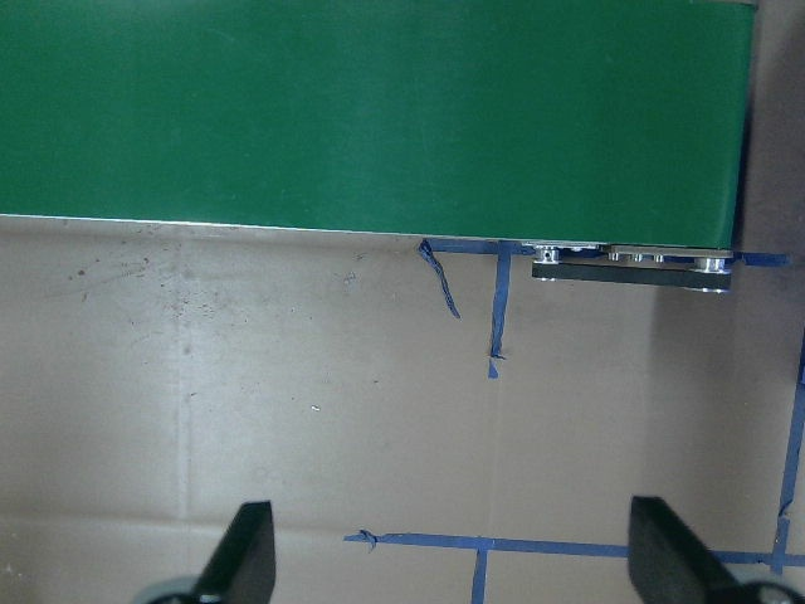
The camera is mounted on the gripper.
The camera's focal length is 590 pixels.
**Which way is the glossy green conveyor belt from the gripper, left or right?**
right

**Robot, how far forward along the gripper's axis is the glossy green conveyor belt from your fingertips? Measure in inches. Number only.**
8.9

